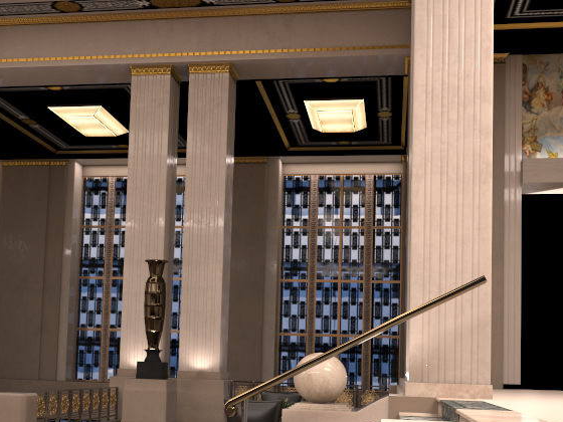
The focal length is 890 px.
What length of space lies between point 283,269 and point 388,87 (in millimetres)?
6557

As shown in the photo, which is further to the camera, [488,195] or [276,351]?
[276,351]

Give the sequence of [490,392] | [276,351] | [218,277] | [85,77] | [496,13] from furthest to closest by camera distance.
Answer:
[276,351], [85,77], [218,277], [496,13], [490,392]

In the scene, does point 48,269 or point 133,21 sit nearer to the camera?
point 133,21

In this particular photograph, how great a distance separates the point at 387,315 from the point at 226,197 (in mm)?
7851

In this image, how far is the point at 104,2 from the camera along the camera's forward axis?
1515cm

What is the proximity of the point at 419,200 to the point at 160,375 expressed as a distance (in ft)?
21.0

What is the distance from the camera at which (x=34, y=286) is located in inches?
872

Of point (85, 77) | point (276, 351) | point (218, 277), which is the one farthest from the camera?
point (276, 351)

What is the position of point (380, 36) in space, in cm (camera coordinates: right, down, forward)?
(160, -283, 1499)

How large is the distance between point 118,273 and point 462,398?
15978 millimetres

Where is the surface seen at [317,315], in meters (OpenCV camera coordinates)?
(0.88, 2.59, 21.80)

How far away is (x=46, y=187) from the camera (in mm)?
22575

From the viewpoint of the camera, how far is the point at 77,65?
15.6 meters

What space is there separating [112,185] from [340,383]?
1587 centimetres

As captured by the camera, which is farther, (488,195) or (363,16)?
(363,16)

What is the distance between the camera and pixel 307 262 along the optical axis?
2208 cm

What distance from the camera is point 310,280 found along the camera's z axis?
21967 millimetres

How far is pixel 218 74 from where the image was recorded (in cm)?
1541

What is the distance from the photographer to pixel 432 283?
796 cm

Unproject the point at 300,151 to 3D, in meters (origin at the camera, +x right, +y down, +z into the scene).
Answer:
(0.43, -1.43, 21.71)

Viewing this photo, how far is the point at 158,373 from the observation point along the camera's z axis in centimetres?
1314

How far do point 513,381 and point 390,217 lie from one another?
27.9ft
